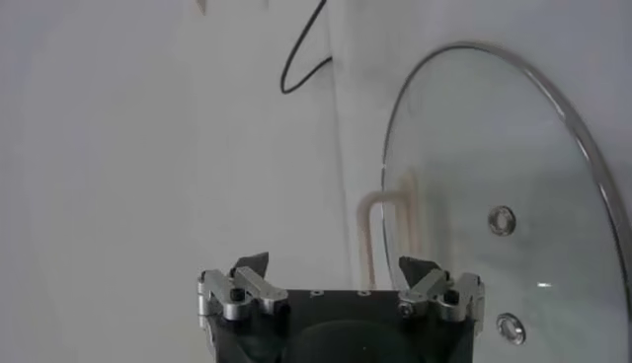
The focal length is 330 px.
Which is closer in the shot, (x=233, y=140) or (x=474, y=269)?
(x=474, y=269)

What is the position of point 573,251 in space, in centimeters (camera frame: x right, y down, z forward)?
(11.5, 3.1, 14.5)

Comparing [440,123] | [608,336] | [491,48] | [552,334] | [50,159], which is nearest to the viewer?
[608,336]

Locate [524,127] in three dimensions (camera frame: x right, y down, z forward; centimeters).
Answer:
(10.7, -2.8, 16.6)

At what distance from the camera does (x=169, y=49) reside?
60.6 cm

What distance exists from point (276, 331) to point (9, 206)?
693 millimetres

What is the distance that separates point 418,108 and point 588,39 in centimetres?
14.8

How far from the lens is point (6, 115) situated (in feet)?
1.904

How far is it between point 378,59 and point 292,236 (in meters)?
0.379

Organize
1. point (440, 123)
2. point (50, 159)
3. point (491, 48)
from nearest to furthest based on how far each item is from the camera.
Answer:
1. point (491, 48)
2. point (440, 123)
3. point (50, 159)

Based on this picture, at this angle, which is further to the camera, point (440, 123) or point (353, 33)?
point (353, 33)

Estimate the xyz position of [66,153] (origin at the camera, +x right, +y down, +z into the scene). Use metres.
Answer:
(-0.460, -0.054, 0.590)

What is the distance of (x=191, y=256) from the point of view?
0.612 meters

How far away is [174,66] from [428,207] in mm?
545

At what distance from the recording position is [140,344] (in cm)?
60.1

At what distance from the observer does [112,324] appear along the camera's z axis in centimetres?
59.6

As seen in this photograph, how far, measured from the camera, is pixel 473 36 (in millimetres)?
203

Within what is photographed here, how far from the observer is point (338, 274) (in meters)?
0.645

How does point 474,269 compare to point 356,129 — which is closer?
point 474,269

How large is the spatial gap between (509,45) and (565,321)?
14.2 centimetres

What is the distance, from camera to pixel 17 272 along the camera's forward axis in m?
0.579

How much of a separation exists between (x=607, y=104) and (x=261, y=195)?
552 mm

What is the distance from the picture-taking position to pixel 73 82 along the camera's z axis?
58.3 cm
